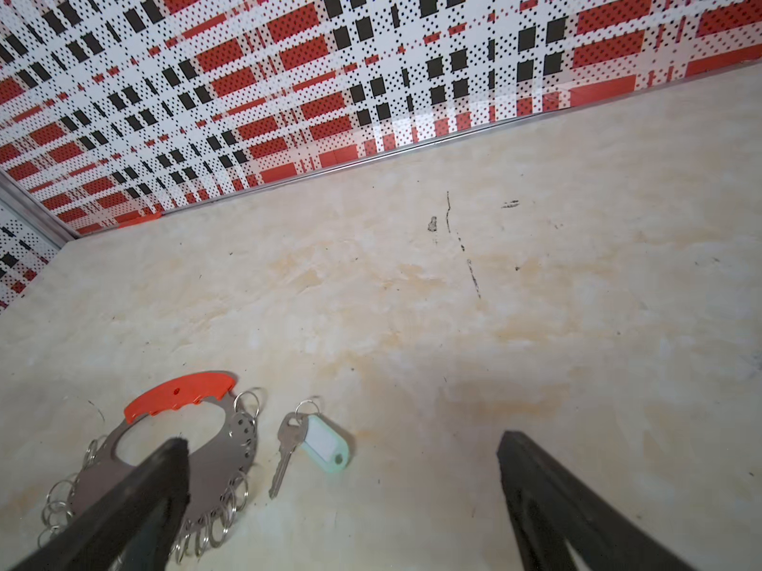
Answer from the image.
How far is the tag from the end of the gripper fingers? Answer in a sentence.
=> It's 143 millimetres.
Would the gripper still be short of the orange handle after advancing 69 millimetres in the direction it points? Answer yes or no.
=> Yes.
Is the orange handle to the gripper's left or to its right? Tell me briefly.
=> Left, that's it.
